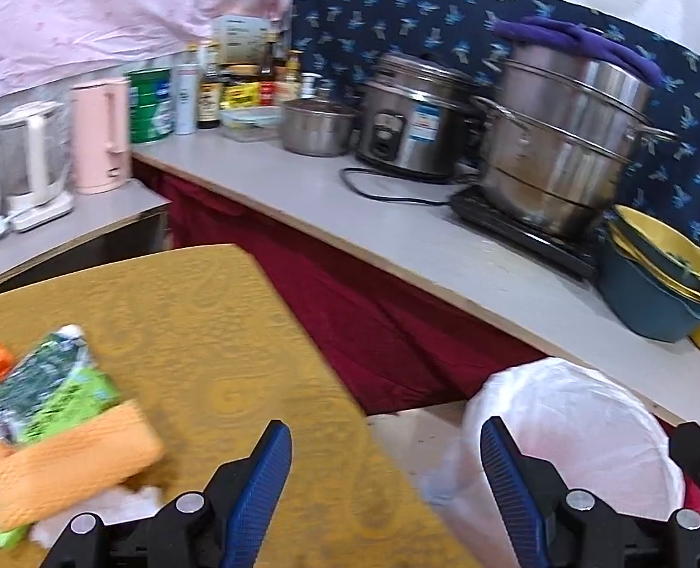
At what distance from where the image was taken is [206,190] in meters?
0.71

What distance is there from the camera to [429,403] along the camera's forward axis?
73.8 cm

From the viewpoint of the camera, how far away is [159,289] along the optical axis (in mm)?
432

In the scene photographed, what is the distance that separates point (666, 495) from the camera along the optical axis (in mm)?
262

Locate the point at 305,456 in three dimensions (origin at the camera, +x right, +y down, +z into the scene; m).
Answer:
(-0.037, 0.135, 0.288)

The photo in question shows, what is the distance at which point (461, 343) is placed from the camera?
0.60 metres

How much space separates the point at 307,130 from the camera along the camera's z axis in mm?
829

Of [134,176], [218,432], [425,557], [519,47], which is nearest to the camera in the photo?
[425,557]

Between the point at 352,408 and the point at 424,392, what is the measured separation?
0.43 meters

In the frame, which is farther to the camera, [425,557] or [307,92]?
[307,92]

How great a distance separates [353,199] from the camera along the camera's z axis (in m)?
0.67

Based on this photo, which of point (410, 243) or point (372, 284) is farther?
point (372, 284)

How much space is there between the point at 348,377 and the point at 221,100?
0.81 m

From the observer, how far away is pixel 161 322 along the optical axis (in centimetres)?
38.6

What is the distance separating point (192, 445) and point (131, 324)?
17.1cm

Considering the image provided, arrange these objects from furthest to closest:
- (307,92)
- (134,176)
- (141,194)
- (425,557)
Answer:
(307,92) → (134,176) → (141,194) → (425,557)

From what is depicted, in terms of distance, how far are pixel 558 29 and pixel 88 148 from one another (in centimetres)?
87.9

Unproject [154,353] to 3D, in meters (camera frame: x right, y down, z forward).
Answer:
(-0.194, 0.064, 0.350)

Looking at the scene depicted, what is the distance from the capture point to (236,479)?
8.4 cm

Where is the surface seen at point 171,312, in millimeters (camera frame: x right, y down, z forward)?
(-199, 27, 404)

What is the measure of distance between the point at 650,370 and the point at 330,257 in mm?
544

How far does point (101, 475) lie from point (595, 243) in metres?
0.75
